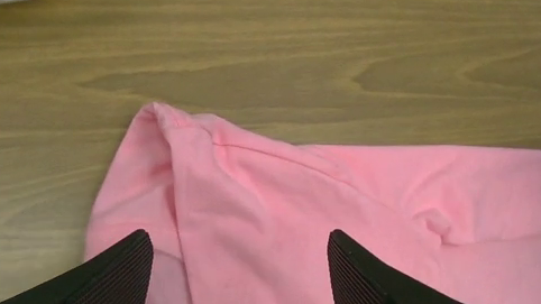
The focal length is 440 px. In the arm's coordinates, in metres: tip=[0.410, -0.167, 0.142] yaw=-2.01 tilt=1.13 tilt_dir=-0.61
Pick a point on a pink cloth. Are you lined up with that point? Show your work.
Pink cloth: pixel (501, 228)
Going straight down, the gripper lands at: (177, 254)
Error right in the picture ≈ 0.260 m
Error up in the picture ≈ 0.025 m
Picture right, in the arm's axes = (cos(yaw), sin(yaw)) = (cos(-2.01), sin(-2.01)) = (-0.425, -0.905)
Picture up, in the arm's axes = (-sin(yaw), cos(yaw)) = (0.905, -0.425)
Move = error right · picture right + error up · picture up = 0.260 · (-0.425, -0.905) + 0.025 · (0.905, -0.425) = (-0.088, -0.246) m
Goal = tip + move = (0.410, -0.167) + (-0.088, -0.246) = (0.322, -0.413) m
Distance to move = √((-0.088)² + (-0.246)²) = 0.261 m
Lined up (within 0.02 m)? 0.261 ≥ 0.02, so no
